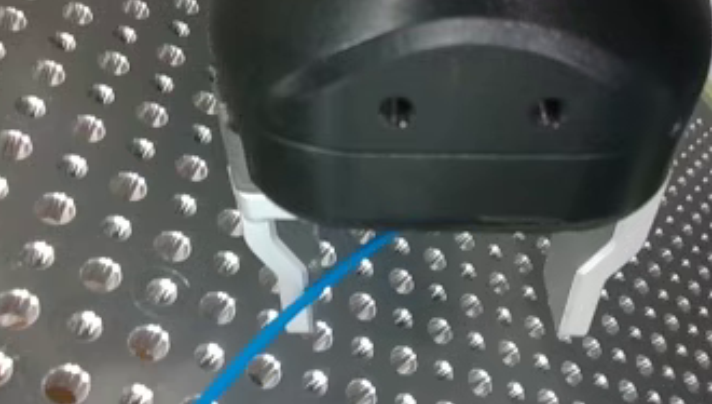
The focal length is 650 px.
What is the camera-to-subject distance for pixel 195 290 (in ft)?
0.75

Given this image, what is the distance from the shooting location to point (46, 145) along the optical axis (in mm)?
233

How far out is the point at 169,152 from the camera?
256 mm

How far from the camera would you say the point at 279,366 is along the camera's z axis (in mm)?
226

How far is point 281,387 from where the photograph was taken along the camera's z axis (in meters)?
0.22

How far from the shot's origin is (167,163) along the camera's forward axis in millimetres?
252
